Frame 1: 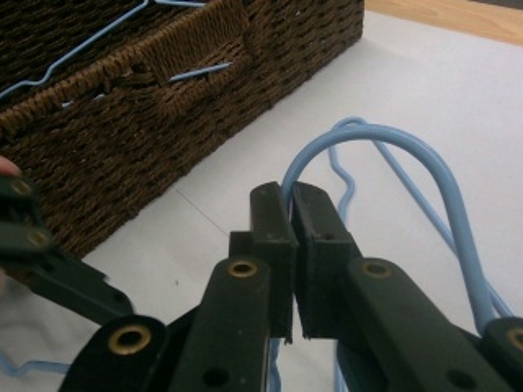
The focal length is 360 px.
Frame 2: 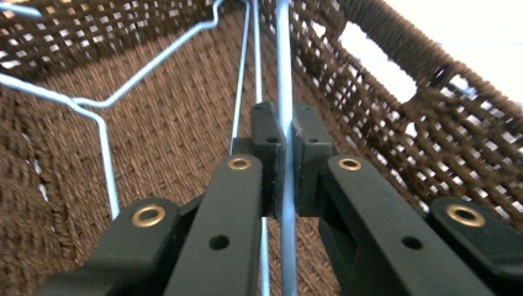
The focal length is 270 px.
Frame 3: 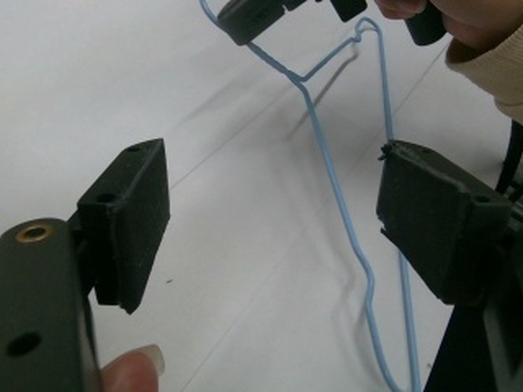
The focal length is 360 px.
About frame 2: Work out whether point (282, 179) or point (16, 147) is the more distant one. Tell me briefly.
Farther: point (16, 147)
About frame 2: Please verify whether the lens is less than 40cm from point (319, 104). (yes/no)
Yes.
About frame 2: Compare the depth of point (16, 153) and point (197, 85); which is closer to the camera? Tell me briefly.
Point (16, 153), by the look of it.
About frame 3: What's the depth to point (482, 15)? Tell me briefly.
Close to 20.9cm.
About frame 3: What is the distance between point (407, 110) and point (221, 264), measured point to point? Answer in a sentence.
It's about 24.5cm.
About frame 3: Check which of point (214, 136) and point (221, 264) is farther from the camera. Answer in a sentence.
Point (214, 136) is the more distant one.
